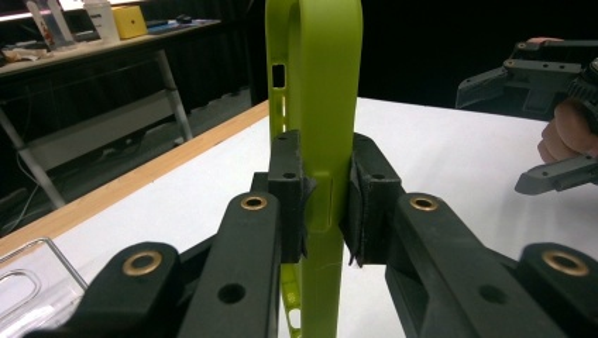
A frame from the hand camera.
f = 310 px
Give me the range from the camera to point <480, 214>. Report lengths in inches. Leave out the unit.
=> 12.5
What depth does the camera see point <120, 42> at, in inches? Leave out the unit.
=> 43.0
Depth-wise, which is further back, point <55, 48> or point <478, 206>?
=> point <55, 48>
